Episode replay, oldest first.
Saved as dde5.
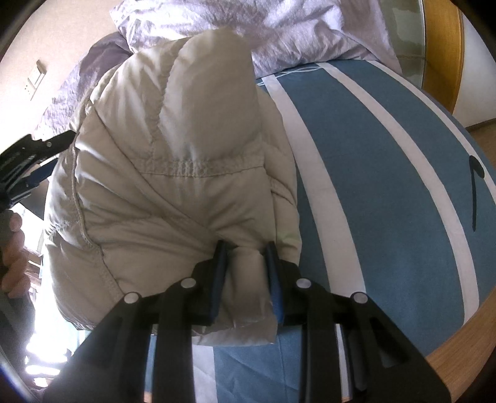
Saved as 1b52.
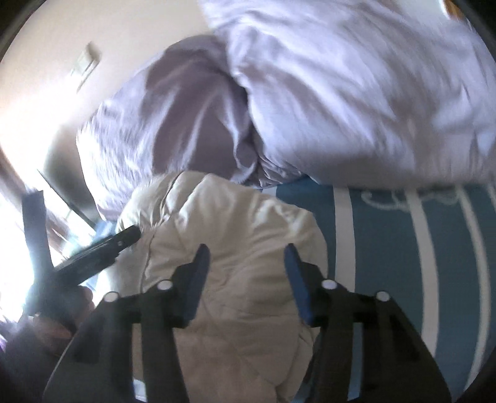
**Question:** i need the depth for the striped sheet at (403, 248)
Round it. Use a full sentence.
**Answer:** Measured from the camera, the striped sheet at (403, 248) is 0.20 m away.

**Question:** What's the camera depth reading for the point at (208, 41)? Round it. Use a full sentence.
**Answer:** The point at (208, 41) appears at a camera distance of 0.24 m.

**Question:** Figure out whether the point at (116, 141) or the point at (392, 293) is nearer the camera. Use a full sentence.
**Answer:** The point at (392, 293) and the point at (116, 141) differ in depth, and the closer of them is the point at (392, 293).

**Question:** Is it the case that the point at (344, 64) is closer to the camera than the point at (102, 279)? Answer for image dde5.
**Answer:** no

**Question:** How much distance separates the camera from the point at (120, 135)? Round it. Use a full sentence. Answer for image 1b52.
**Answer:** From where the picture was taken, the point at (120, 135) is about 0.34 m away.

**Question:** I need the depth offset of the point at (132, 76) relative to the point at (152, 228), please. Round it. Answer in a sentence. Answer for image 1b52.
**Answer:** The distance from the camera to the point at (132, 76) minus the distance to the point at (152, 228) comes out to 0.13 m.

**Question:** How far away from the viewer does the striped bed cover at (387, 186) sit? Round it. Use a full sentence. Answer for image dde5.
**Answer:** The camera sees the striped bed cover at (387, 186) at a depth of 0.16 m.

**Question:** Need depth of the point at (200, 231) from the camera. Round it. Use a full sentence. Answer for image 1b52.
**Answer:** From where the picture was taken, the point at (200, 231) is about 0.18 m away.

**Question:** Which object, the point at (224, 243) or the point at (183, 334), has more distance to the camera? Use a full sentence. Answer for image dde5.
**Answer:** Of the point at (224, 243) and the point at (183, 334), the one sitting further away is the point at (224, 243).

